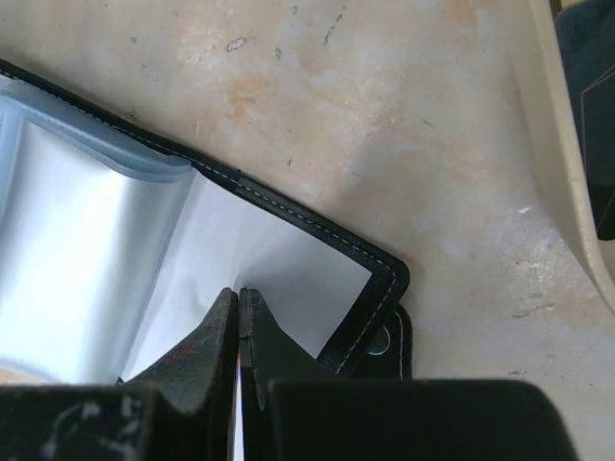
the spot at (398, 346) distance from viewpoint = 14 centimetres
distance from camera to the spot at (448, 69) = 12 centimetres
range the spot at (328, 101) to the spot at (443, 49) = 3 centimetres
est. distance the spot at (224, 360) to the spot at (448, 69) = 9 centimetres
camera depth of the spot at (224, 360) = 9 centimetres
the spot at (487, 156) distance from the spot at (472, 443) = 10 centimetres
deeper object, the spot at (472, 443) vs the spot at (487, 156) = the spot at (487, 156)
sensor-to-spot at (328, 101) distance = 13 centimetres
